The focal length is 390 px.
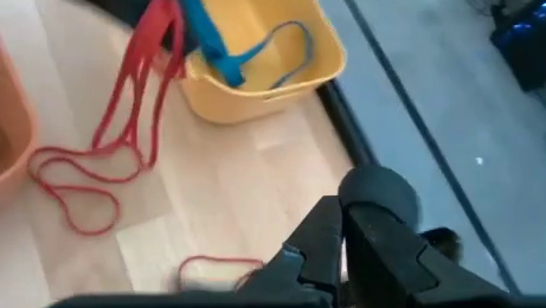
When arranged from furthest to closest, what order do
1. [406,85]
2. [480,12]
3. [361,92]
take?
[480,12], [406,85], [361,92]

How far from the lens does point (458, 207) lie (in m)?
1.681

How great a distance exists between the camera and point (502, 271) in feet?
5.379

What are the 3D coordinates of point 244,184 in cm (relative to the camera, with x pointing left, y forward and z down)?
(2.5, 35.2, 2.7)

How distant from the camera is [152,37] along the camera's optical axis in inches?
6.41

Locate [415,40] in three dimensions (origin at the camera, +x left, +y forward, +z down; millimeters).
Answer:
(-783, 2059, -622)

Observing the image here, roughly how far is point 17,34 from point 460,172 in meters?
1.836

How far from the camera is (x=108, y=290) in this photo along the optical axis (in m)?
0.276

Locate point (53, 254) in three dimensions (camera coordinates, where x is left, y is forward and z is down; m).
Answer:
(0.149, 0.272, 0.068)

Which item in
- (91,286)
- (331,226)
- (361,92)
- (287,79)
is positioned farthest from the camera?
(361,92)

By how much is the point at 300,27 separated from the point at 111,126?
200 millimetres

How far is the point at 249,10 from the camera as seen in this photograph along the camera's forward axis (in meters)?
0.434

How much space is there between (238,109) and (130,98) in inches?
3.75

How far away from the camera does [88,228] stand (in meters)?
0.287

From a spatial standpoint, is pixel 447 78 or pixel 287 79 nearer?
pixel 287 79

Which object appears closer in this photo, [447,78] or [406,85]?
[406,85]

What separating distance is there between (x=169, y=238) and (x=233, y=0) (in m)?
0.271

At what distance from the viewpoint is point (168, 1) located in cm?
16.1

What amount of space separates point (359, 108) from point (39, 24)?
1454 mm

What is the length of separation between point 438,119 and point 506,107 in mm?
656

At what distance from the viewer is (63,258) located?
0.273m

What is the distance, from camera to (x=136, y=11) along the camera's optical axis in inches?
6.34

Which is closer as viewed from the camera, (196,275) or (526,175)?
(196,275)
